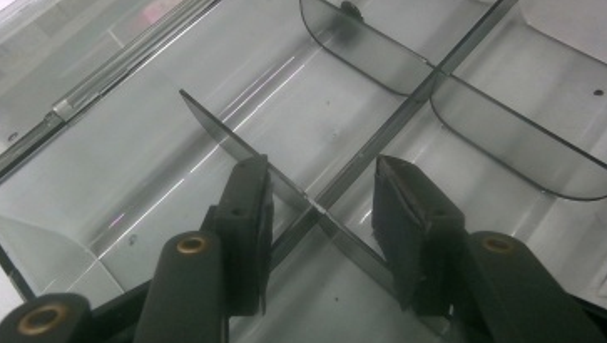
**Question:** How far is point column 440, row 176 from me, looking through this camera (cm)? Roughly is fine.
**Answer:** 13 cm.

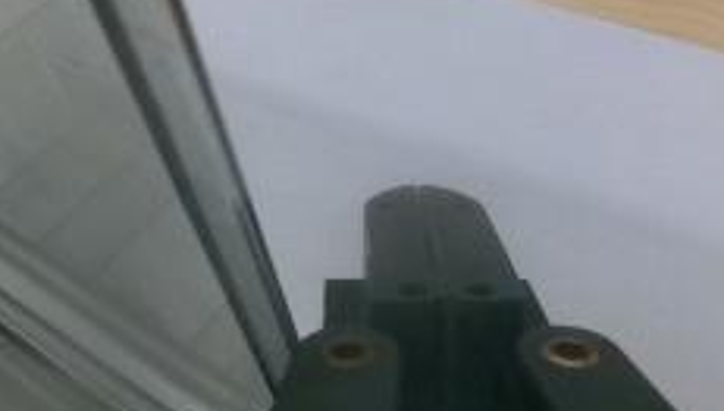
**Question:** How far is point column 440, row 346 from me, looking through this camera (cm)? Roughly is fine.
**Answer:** 8 cm.

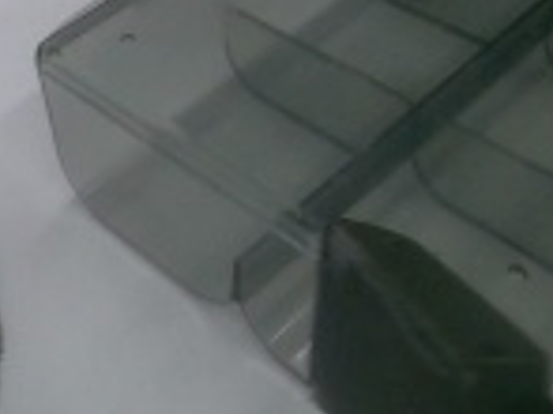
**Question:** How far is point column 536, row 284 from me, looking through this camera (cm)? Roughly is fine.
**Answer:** 20 cm.

